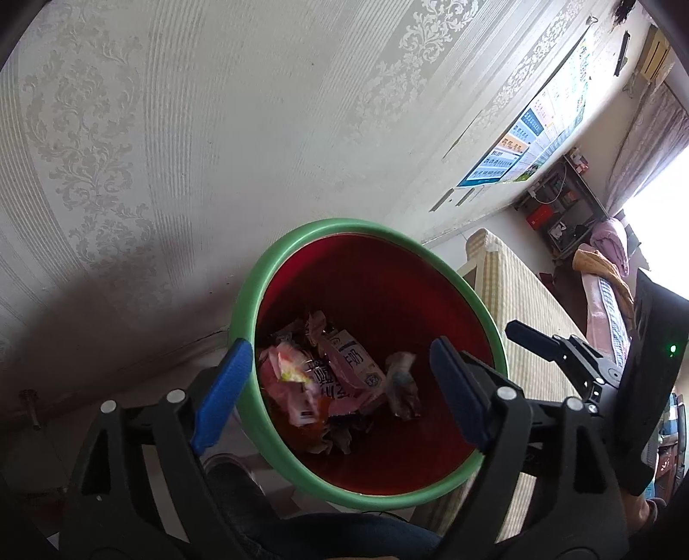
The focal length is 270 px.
in the picture how much farther away pixel (546, 251) is than pixel (504, 361)
Tell me briefly.

66.4 in behind.

Depth estimate for pixel (493, 392), please. Answer in a sentence.

Its depth is about 2.7 in.

please estimate depth for pixel (151, 197)
Tell me briefly.

Maybe 6.4 in.

What's nearer the camera in this picture, pixel (558, 248) or pixel (363, 439)? Tell me briefly.

Pixel (363, 439).

